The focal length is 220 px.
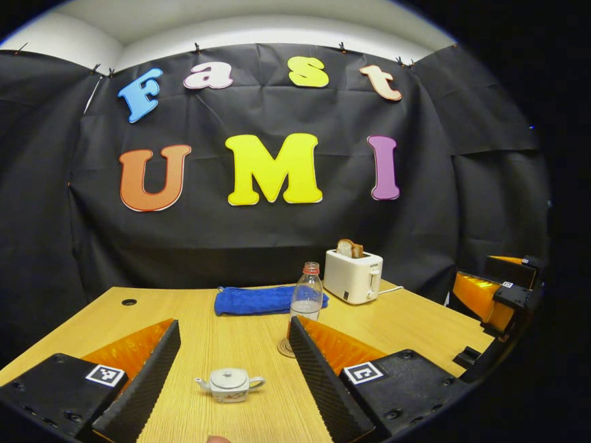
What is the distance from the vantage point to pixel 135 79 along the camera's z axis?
65.2 centimetres

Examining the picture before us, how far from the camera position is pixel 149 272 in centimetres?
65.8

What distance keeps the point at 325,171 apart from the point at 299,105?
33.9cm

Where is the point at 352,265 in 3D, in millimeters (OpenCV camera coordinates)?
(172, 142, 617)

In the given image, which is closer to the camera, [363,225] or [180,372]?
[180,372]

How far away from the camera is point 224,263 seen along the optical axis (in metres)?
0.721

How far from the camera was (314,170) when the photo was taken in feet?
2.618

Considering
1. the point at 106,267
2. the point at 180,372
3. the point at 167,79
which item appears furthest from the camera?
the point at 167,79

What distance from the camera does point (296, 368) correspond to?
1.063ft

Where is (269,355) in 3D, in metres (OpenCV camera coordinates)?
(-0.033, 0.306, 0.366)

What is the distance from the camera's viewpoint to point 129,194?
0.644 meters

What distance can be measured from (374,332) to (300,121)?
840mm

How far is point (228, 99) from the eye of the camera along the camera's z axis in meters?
0.740

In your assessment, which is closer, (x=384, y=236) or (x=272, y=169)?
(x=272, y=169)

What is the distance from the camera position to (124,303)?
48.3 centimetres

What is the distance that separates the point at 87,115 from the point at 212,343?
122.3cm

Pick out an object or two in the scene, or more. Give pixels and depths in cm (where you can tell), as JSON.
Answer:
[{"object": "teapot", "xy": [229, 383], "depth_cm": 20.7}, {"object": "white toaster", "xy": [353, 276], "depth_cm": 60.9}, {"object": "bench", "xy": [212, 323], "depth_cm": 47.3}, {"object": "folded blue towel", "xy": [256, 300], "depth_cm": 59.2}, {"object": "water bottle", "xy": [307, 293]}, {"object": "round coaster", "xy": [284, 348], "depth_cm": 39.2}]

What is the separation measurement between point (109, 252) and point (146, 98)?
81.0 centimetres
